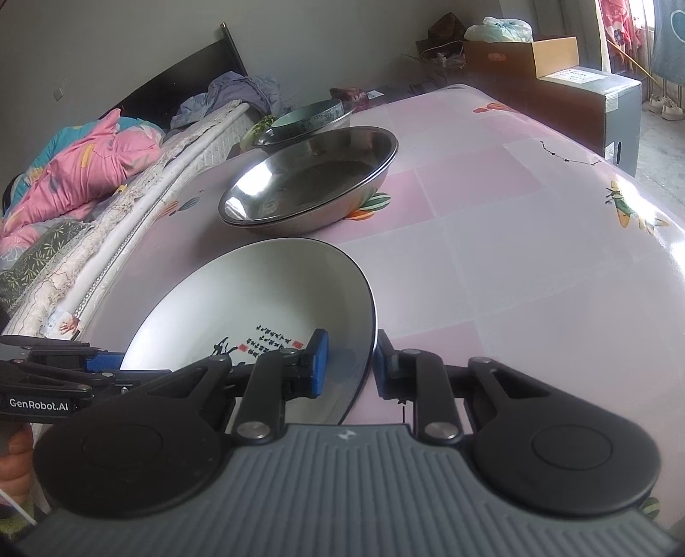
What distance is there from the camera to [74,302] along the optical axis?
1.280 ft

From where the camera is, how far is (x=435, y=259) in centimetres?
21.3

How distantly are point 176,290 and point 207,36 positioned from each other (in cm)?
203.3

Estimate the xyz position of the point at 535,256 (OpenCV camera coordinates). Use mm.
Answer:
(121, -5, 182)

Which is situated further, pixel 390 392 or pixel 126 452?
pixel 390 392

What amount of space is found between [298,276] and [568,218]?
0.647ft

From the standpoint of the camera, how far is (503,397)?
0.065 meters

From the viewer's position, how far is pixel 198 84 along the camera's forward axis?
63.64 inches

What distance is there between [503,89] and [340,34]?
45.79 inches

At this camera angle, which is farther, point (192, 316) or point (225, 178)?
point (225, 178)

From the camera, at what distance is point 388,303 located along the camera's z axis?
0.649 feet

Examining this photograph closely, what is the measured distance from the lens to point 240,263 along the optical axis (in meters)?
0.212

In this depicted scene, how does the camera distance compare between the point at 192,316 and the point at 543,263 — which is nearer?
the point at 543,263

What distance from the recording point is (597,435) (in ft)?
0.143

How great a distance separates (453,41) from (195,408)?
6.076 ft

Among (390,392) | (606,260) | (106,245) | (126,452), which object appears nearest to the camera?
(126,452)

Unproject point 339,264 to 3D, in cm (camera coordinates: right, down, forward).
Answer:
(-0.4, 0.0, 18.1)

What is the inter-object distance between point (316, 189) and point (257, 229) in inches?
3.66

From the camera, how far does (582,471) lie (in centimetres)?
3.6

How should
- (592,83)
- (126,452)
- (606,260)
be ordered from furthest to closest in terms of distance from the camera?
(592,83) → (606,260) → (126,452)

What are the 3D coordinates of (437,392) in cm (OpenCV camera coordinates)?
(2.2, 3.1, 7.3)

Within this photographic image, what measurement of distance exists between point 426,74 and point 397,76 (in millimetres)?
182

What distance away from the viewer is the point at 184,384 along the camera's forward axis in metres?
0.076
